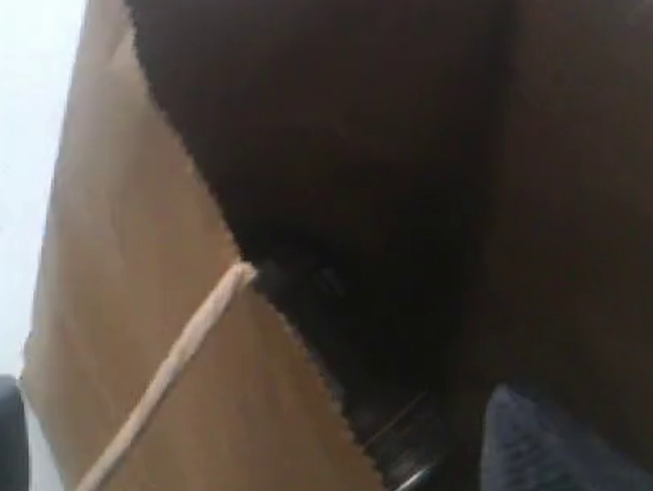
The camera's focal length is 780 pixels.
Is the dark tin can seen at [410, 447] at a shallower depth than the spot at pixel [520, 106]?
Yes
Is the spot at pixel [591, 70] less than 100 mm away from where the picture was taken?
No
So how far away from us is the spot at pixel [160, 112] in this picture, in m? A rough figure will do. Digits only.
0.15
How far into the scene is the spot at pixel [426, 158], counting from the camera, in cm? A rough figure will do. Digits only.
33
